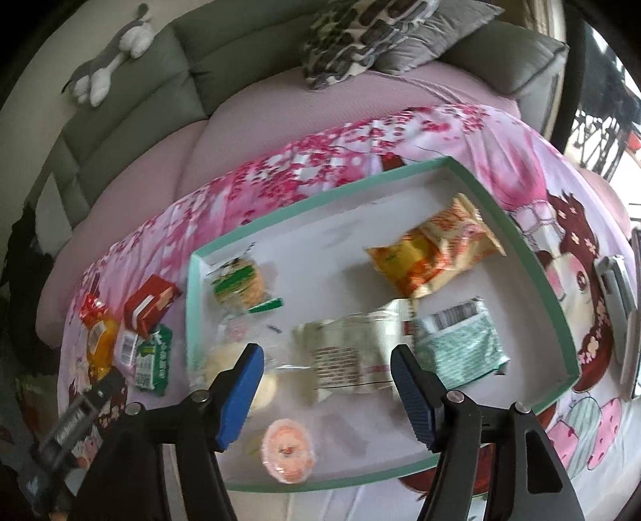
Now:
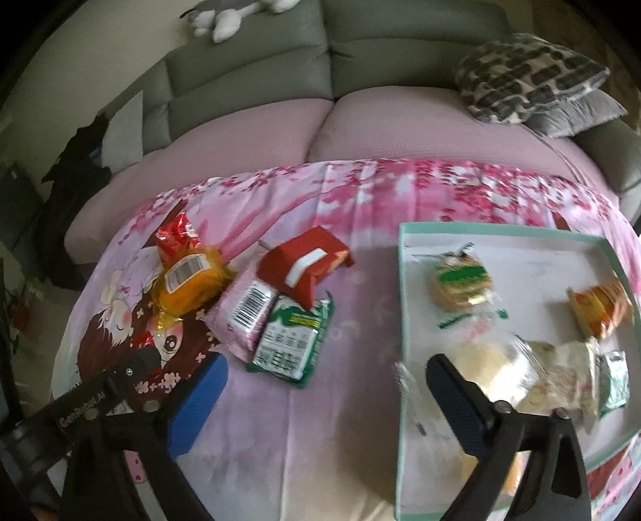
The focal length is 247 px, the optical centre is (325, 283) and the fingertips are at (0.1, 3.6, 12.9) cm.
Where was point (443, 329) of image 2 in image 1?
[217, 334]
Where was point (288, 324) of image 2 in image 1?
[143, 355]
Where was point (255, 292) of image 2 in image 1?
[126, 339]
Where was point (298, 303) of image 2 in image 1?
[144, 339]
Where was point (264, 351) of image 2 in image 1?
[137, 376]
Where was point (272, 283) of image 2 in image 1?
[131, 330]
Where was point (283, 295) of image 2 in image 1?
[139, 335]
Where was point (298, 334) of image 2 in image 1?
[147, 360]
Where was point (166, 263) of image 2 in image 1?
[88, 334]
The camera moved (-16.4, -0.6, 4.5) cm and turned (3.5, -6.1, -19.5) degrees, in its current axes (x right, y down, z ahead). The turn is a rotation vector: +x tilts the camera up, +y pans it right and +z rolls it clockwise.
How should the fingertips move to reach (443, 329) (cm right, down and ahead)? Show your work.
Match in image 1: (217, 334)
Lens distortion: too large to triangulate
Estimated depth ≈ 15.6 cm
Right of the camera ≈ 8.3 cm
Down from the camera ≈ 3.2 cm
Offset = (right, down, depth) - fingertips = (8.3, 3.2, 15.6) - (0.1, 3.6, 12.9) = (8.2, -0.4, 2.7) cm
Between the fingers? no
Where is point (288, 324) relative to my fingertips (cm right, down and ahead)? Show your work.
Match in image 1: (143, 355)
Lens distortion: too large to triangulate
Estimated depth ≈ 17.8 cm
Right of the camera = (x - centre x) × depth / focal length = (288 - 325) × 17.8 / 247 = -2.7 cm
Down from the camera = (y - centre y) × depth / focal length = (324 - 283) × 17.8 / 247 = 3.0 cm
Offset = (right, down, depth) - fingertips = (-2.7, 3.0, 17.8) - (0.1, 3.6, 12.9) = (-2.8, -0.6, 4.9) cm
Between the fingers? no
